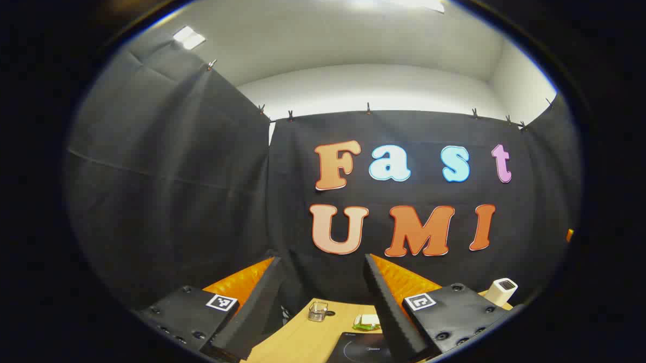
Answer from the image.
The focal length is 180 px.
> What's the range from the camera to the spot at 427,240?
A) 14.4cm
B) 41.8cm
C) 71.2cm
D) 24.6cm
C
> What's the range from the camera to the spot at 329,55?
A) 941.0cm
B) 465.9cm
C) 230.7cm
C
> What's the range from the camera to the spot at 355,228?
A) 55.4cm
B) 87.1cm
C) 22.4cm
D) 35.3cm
B
